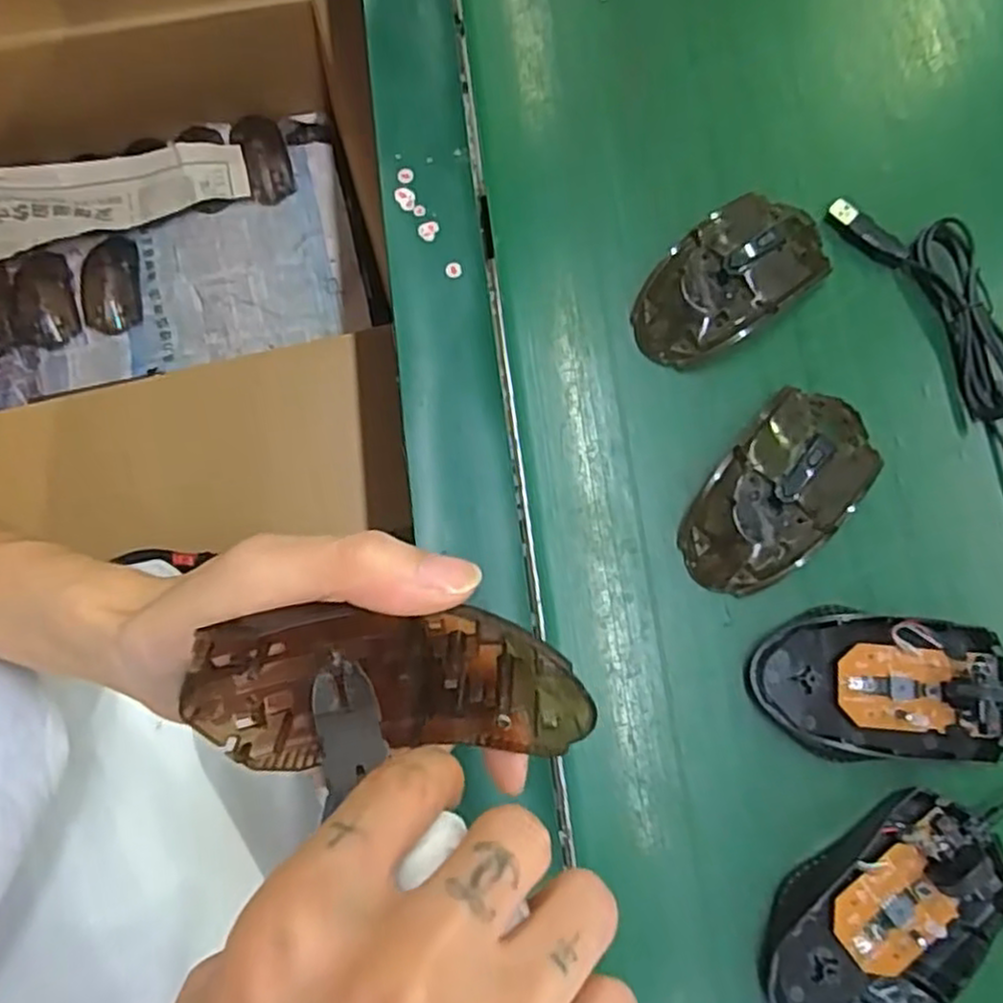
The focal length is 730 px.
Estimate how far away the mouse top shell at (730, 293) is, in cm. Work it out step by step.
Opposite edges: (639, 351), (809, 215)
Real size ≈ 10.9 cm
Apparent size = √((809 - 639)² + (351 - 215)²) = 218 px
Depth = focal length × real size / apparent size = 730 × 10.9 / 218 = 36.5 cm
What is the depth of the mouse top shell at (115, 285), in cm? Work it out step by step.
Opposite edges: (110, 235), (116, 335)
Real size ≈ 10.7 cm
Apparent size = √((116 - 110)² + (335 - 235)²) = 100 px
Depth = focal length × real size / apparent size = 730 × 10.7 / 100 = 78.1 cm
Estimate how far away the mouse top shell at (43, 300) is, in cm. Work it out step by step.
Opposite edges: (46, 250), (47, 349)
Real size ≈ 10.6 cm
Apparent size = √((47 - 46)² + (349 - 250)²) = 99 px
Depth = focal length × real size / apparent size = 730 × 10.6 / 99 = 78.2 cm
